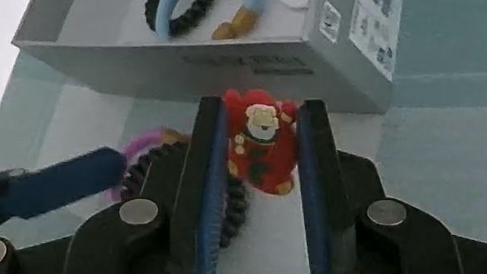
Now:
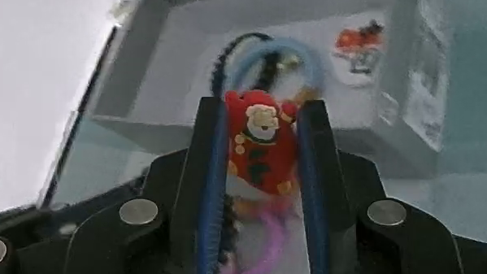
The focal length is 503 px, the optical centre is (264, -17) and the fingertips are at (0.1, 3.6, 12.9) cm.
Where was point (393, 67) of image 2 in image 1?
out of view
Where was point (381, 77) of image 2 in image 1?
out of view
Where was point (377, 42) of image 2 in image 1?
out of view
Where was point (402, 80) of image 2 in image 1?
out of view
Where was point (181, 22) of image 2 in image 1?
out of view
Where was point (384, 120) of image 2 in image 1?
[325, 35]
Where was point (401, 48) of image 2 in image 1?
out of view
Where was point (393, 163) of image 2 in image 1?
[338, 90]
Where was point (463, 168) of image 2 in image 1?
[422, 101]
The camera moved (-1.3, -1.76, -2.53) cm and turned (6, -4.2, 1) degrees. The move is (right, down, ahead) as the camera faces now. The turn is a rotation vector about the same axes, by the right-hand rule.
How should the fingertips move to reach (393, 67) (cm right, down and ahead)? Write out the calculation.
Same point in image 1: out of view, so can't triangulate
Depth by eye ≈ 17.6 cm
Right of the camera ≈ 4.7 cm
Down from the camera ≈ 3.1 cm
Offset = (right, down, depth) - fingertips = (4.7, 3.1, 17.6) - (0.1, 3.6, 12.9) = (4.6, -0.5, 4.7) cm
Between the fingers? no
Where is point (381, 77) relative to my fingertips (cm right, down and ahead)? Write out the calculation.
Same point in image 1: out of view, so can't triangulate
Depth by eye ≈ 16.8 cm
Right of the camera ≈ 4.0 cm
Down from the camera ≈ 3.3 cm
Offset = (right, down, depth) - fingertips = (4.0, 3.3, 16.8) - (0.1, 3.6, 12.9) = (3.9, -0.3, 3.9) cm
Between the fingers? no
